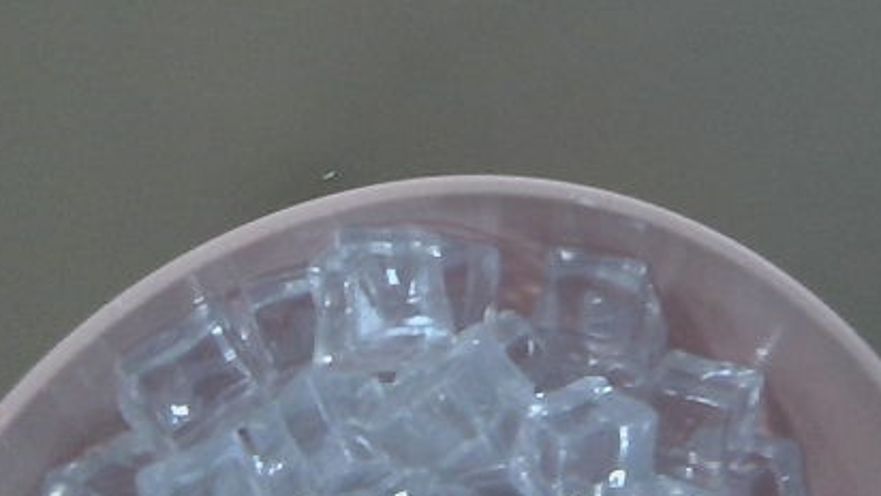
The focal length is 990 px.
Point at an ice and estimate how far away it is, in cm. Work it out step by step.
Position in the image: (586, 437)
Edge pixels: (515, 485), (645, 406)
Size in the image = sqrt((645 - 515)**2 + (485 - 406)**2) = 152 px
Real size ~ 3.1 cm
Depth = focal length * real size / size in the image = 990 * 3.1 / 152 = 20.2 cm
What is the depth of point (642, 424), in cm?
19.8
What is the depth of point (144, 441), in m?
0.187
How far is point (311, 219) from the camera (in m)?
0.176
